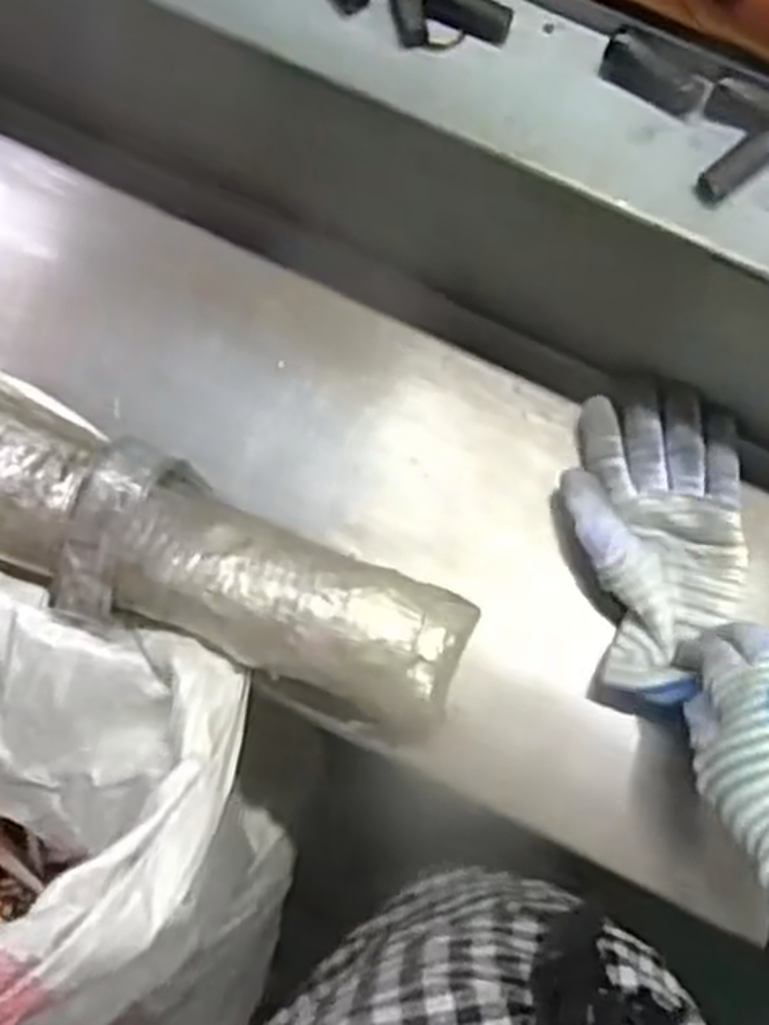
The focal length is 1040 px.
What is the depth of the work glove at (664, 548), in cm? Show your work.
Opposite edges: (640, 387), (668, 708)
Real size ≈ 19.4 cm
Size in pixels = sqrt((668 - 640)^2 + (708 - 387)^2) = 322 px
Depth = focal length * real size / size in pixels = 1040 * 19.4 / 322 = 62.7 cm
